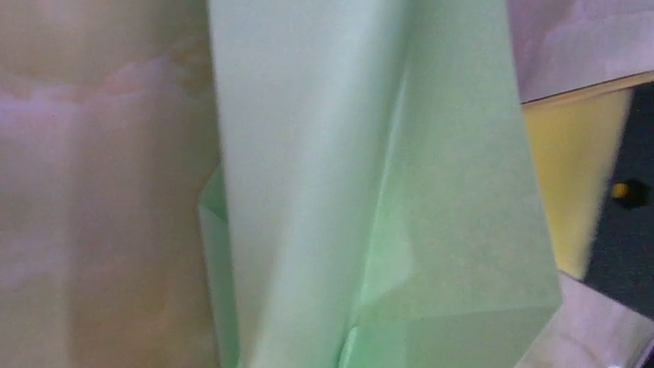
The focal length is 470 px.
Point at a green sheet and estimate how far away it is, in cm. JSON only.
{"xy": [377, 244], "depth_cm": 11.7}
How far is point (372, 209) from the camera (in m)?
0.116
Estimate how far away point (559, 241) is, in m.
0.093
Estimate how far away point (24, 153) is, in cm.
6.6
